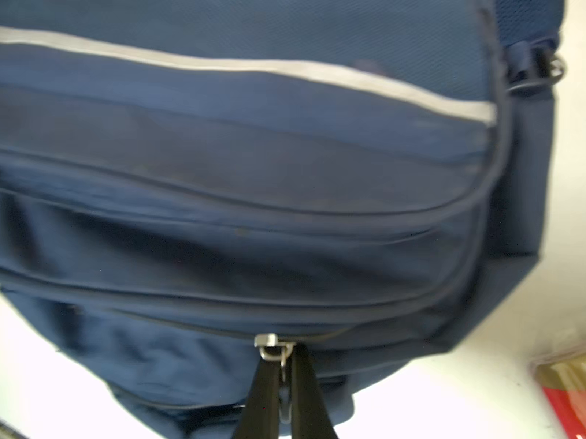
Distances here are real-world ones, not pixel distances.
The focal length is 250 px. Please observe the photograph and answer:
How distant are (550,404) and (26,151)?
0.306 metres

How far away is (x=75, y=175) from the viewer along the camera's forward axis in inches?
2.96

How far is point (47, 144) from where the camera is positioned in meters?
0.078

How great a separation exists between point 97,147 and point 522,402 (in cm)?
27.7

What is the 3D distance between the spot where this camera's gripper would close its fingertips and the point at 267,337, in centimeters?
0.8

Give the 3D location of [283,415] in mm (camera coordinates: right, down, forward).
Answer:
(-2, 45, 61)

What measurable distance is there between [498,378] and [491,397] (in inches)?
0.52

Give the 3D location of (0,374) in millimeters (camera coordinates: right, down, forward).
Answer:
(-292, 145, 238)

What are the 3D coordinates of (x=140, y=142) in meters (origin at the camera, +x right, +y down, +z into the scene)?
(-0.052, -0.024, 0.080)

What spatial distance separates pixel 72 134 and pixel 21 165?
0.018 m

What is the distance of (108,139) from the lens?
0.262 feet

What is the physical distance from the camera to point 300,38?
91 millimetres

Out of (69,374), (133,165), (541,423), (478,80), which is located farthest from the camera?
(69,374)

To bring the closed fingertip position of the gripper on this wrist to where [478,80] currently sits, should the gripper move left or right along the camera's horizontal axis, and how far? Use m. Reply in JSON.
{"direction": "right", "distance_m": 0.078}

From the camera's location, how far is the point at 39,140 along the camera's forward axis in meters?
0.078

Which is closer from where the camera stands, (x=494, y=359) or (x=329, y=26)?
(x=329, y=26)

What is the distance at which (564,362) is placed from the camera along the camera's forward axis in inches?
6.84

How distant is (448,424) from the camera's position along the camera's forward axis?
0.586 ft

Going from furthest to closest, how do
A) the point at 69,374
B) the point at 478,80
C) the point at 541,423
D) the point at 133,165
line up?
the point at 69,374 → the point at 541,423 → the point at 478,80 → the point at 133,165

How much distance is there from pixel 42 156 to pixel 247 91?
6.9 centimetres

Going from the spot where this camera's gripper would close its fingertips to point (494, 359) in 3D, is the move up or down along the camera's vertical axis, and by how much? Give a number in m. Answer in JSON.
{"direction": "down", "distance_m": 0.044}

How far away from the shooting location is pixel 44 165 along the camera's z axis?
75mm

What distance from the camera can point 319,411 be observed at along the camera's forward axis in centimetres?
6.3

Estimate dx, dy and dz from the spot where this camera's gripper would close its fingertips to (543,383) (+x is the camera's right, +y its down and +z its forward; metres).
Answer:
(0.172, 0.055, 0.079)

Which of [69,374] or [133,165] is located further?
[69,374]

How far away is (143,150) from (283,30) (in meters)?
0.066

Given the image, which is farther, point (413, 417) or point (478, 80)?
point (413, 417)
